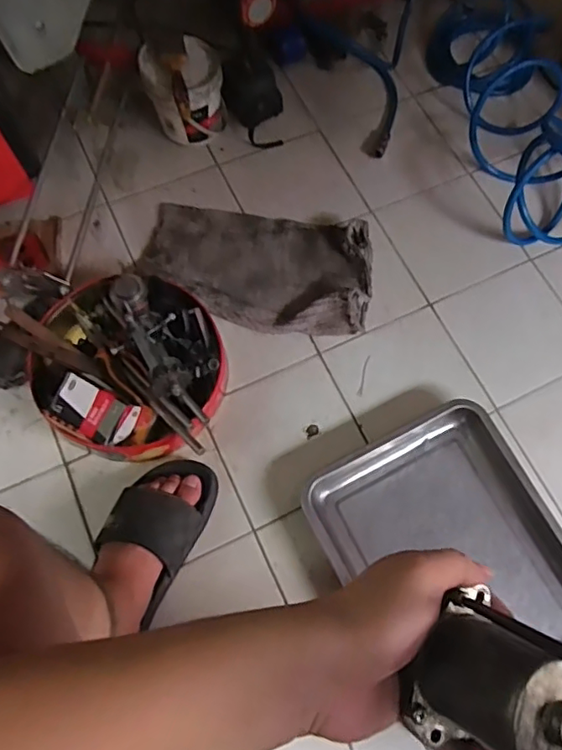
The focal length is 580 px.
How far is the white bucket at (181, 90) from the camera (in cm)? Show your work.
Opposite edges: (183, 35), (184, 145)
Actual span ≈ 18.5 cm
Apparent span = sqrt((184 - 183)^2 + (145 - 35)^2) = 110 px
Distance from the camera = focal length * actual span / apparent span = 580 * 18.5 / 110 = 97.5 cm
